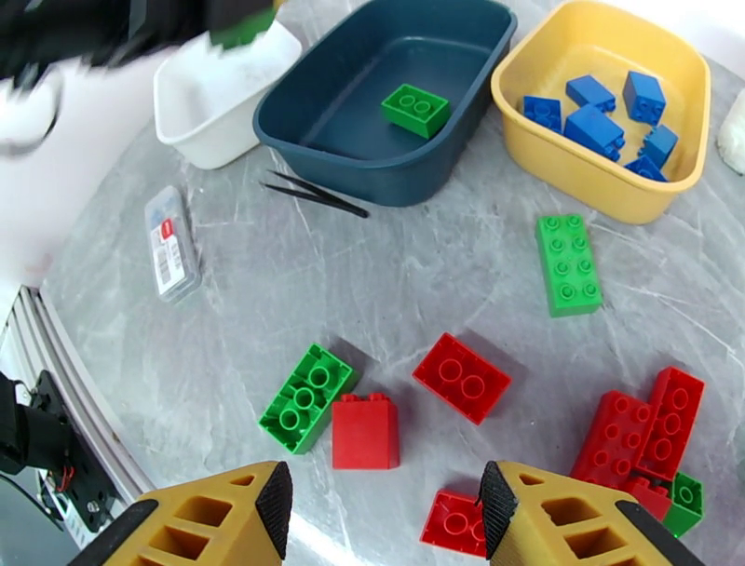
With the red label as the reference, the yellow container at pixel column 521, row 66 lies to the right in the picture.
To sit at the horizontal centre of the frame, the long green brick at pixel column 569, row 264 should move left.
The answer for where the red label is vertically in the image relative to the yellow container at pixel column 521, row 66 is down.
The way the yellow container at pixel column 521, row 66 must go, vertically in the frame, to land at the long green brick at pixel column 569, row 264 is down.
